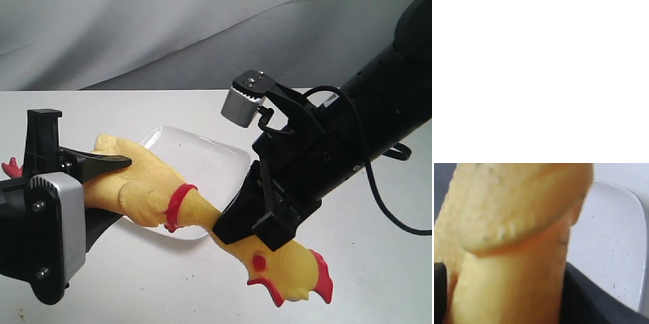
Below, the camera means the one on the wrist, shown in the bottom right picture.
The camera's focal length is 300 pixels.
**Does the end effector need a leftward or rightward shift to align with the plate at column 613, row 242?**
right

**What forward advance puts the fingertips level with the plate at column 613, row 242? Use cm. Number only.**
17.4

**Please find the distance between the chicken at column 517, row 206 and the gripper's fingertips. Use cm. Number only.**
4.8

